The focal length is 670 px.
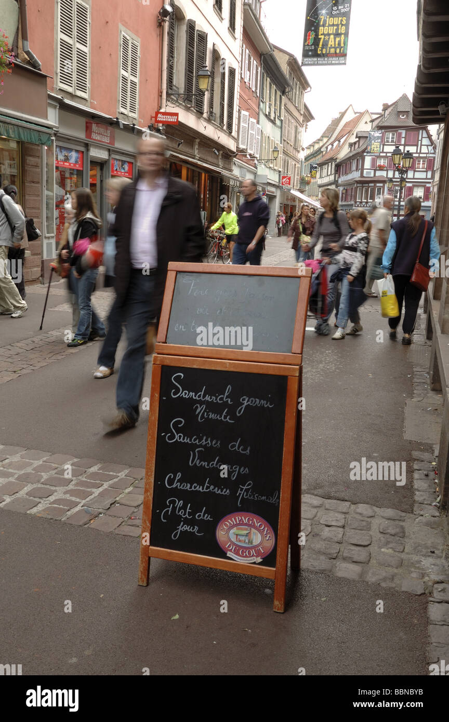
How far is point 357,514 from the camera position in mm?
3863

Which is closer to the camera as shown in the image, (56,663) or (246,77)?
(56,663)

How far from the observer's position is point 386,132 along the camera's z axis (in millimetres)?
72875

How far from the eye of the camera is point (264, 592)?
3.07 metres

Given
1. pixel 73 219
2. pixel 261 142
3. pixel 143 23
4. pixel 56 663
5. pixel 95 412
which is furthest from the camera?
pixel 261 142

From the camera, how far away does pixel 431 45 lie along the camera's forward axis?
805cm

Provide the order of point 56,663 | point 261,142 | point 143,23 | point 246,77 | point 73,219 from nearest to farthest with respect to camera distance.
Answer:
1. point 56,663
2. point 73,219
3. point 143,23
4. point 246,77
5. point 261,142

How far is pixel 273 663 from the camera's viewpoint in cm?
256

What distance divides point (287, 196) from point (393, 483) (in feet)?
189

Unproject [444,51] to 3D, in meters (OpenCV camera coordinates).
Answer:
(2.69, -3.80, 8.17)

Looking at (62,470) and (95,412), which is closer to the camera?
(62,470)

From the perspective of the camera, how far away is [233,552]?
2953 mm

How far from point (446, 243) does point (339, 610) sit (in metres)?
8.45

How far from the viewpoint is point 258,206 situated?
9602mm

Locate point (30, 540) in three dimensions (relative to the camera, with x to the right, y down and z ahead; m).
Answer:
(-0.98, 0.91, 3.39)

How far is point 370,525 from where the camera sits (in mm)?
3723

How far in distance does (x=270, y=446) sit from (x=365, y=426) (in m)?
2.76

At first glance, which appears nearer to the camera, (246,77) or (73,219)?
(73,219)

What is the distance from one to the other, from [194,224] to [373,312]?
8247 mm

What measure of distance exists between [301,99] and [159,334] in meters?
67.2

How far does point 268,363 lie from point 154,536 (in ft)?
3.16

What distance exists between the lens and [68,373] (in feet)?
22.2

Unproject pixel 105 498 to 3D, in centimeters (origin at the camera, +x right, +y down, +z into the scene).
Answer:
(-70, 81, 390)
